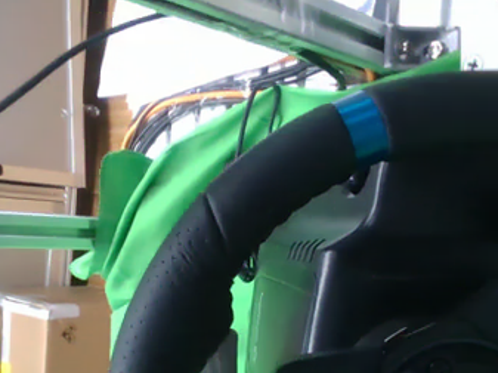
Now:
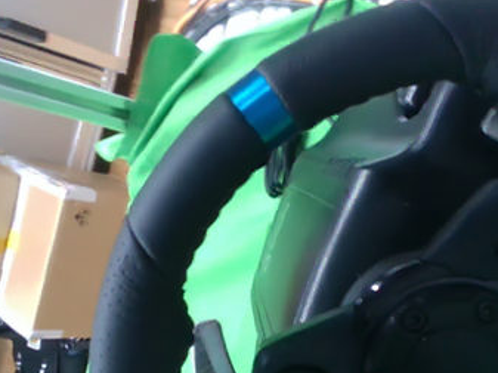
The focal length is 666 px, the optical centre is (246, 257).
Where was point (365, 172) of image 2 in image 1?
[329, 252]
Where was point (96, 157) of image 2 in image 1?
[71, 277]
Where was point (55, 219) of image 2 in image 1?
[43, 342]
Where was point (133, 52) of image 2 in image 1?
[89, 164]
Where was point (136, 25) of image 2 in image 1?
[87, 139]
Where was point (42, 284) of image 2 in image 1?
out of view
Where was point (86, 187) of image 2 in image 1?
[68, 303]
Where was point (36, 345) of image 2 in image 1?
out of view
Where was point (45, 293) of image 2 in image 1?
out of view
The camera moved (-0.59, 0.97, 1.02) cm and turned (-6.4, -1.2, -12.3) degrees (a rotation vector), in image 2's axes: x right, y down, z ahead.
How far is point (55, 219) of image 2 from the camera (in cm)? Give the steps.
Match in image 1: (43, 342)
Lens distortion: small
With the camera's turn undone = (43, 342) rotated by (6.4, 1.2, 12.3) degrees = (54, 224)
Shift in y = 224 − 219 = 5 px, too small to triangulate
Depth ≈ 170.0 cm
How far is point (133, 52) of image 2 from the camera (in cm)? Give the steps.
Match in image 1: (89, 164)
Lens distortion: small
With the camera's turn undone = (89, 164) rotated by (6.4, 1.2, 12.3) degrees = (132, 57)
Shift in y = 57 − 52 = 5 px, too small to triangulate
Depth ≈ 206.8 cm
